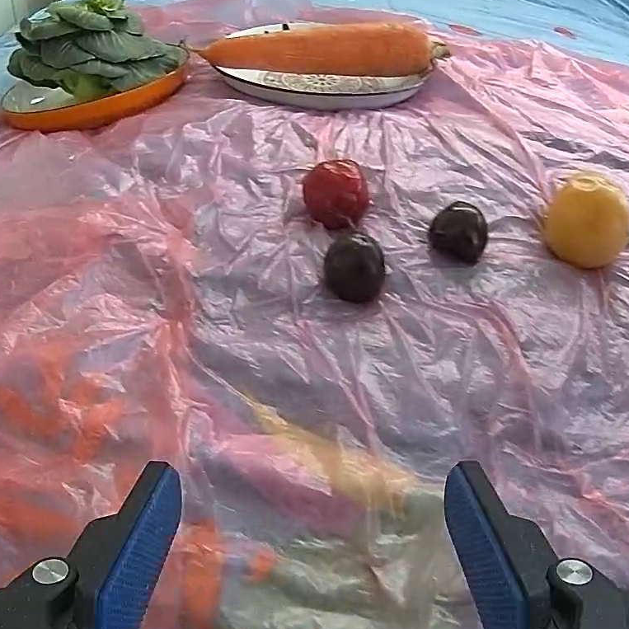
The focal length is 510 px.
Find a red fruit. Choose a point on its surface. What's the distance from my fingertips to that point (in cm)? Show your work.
Where the fingertips would meet: pixel (307, 472), depth ≈ 13.1 cm
Red fruit: pixel (335, 192), depth ≈ 23.6 cm
Ahead = object depth - fingertip depth = 23.6 - 13.1 = 10.5 cm
Right of the fingertips ≈ 1.3 cm
Down from the fingertips ≈ -10.6 cm
Distance = √(ahead² + right² + down²) = √(10.5² + 1.3² + (-10.6)²) = 15.0 cm
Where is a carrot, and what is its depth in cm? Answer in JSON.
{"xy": [323, 56], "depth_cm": 34.9}
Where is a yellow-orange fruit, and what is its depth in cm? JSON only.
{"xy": [589, 218], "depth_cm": 22.0}
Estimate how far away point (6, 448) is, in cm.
14.9
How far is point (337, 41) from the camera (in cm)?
34.6
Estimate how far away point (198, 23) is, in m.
0.441
